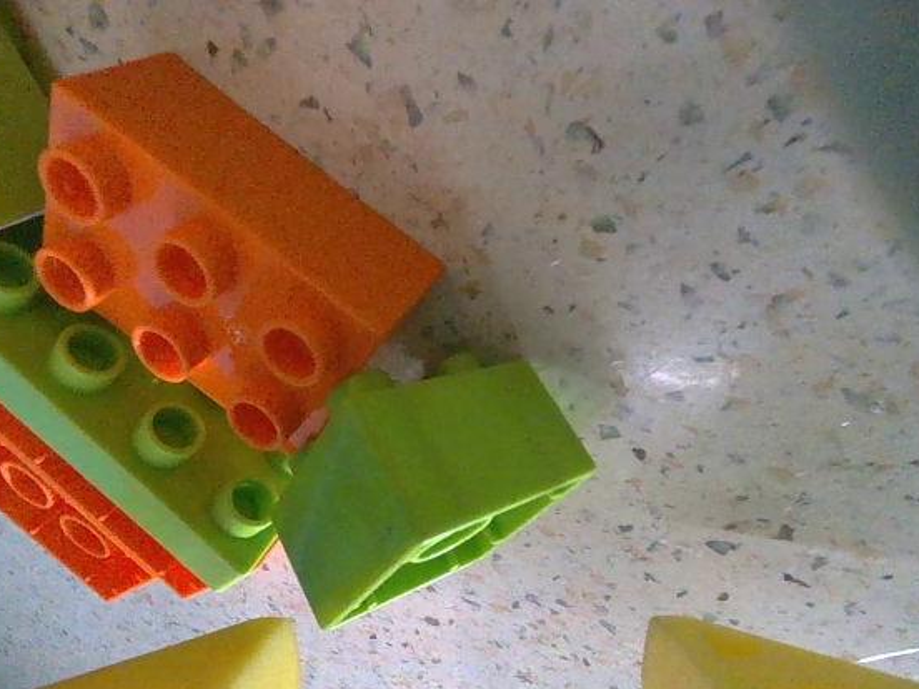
Operator: A vertical line sweeps across the photo from right to left. Which does it reach last, the tipped lime green brick near (425, 483) or the long green brick near (92, 416)?
Robot: the long green brick
Operator: Would pushing the long green brick near (92, 416) away from the tipped lime green brick near (425, 483) send it rightward in this image?
Robot: no
